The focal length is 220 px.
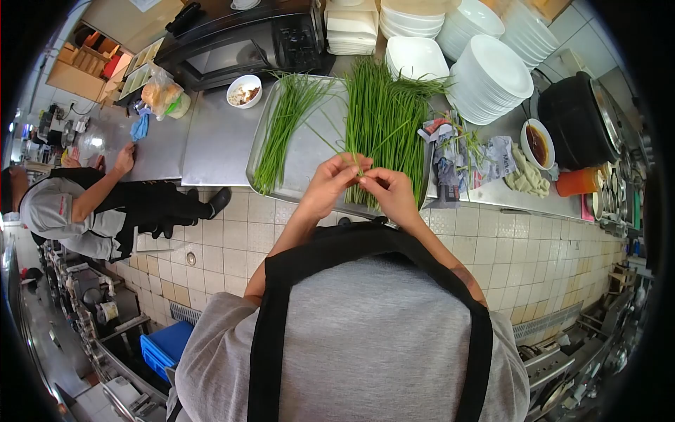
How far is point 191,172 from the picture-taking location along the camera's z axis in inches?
22.11

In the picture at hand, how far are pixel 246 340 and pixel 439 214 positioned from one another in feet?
4.717

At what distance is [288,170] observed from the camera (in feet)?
1.730

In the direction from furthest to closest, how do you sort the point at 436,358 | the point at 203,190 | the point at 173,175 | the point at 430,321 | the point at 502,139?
the point at 203,190
the point at 173,175
the point at 502,139
the point at 430,321
the point at 436,358

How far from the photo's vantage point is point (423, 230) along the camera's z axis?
33.2 cm

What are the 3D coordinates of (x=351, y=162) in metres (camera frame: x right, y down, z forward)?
(0.037, -0.096, 0.356)

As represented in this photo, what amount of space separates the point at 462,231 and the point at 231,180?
147.0 cm

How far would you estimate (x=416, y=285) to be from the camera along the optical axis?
0.693ft

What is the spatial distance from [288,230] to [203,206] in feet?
4.647

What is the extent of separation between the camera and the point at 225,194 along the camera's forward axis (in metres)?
1.442

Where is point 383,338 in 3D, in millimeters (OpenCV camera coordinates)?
(50, 110, 175)

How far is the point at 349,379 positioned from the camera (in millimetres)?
145

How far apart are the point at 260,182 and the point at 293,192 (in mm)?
86

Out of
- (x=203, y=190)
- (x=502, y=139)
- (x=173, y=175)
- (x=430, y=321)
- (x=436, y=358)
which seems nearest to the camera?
(x=436, y=358)

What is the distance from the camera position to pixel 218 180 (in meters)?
0.550

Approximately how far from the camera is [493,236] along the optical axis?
1309mm

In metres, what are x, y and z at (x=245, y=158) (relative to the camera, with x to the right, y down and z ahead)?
(-0.226, -0.164, 0.540)

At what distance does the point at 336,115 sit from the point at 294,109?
0.113m

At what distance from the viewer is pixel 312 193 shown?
348 mm

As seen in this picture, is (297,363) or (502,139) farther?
(502,139)

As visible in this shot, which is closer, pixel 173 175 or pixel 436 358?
pixel 436 358

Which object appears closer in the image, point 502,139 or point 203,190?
point 502,139

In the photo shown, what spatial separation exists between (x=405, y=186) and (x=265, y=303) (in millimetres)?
267
